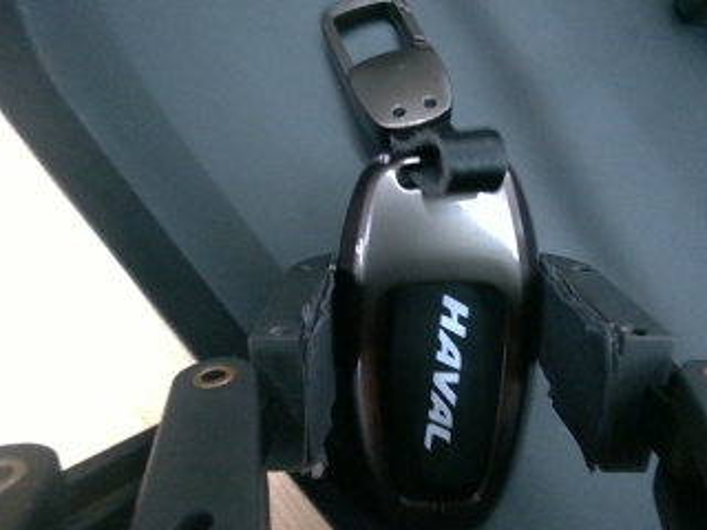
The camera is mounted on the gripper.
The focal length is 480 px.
**Question:** Compare the depth of the key fob located at column 438, row 354 and point column 551, row 60. Which is farther?
**Answer:** point column 551, row 60

**Question:** Checking: how far is point column 365, row 268 from my camera right now?
**Answer:** 8.4 cm

**Question:** Looking at this photo, is point column 551, row 294 or point column 562, row 160 farther from where the picture was taken?
**Answer:** point column 562, row 160

**Question:** Camera-wise, point column 405, row 126 or point column 626, row 447, which is closer?
**Answer:** point column 626, row 447

**Question:** Estimate the camera's range to point column 500, row 160.
**Answer:** 7.4 cm

